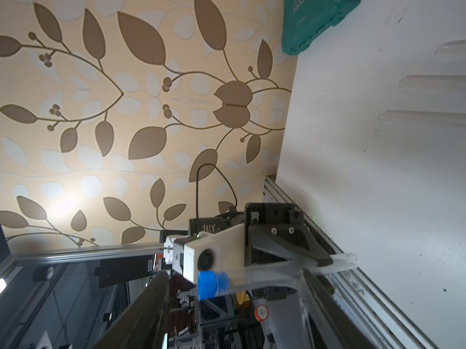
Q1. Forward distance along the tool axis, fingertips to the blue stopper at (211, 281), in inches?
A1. Measured along the approach axis, the fingertips are short of the blue stopper at (211, 281) by 1.1 inches.

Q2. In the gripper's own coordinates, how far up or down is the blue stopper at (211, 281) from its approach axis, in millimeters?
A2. The TCP, moving up or down in the tool frame to center on the blue stopper at (211, 281), needs to go 39 millimeters down.

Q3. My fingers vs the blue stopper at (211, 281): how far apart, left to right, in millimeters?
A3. Measured sideways from the fingers, the position of the blue stopper at (211, 281) is 13 millimeters left.

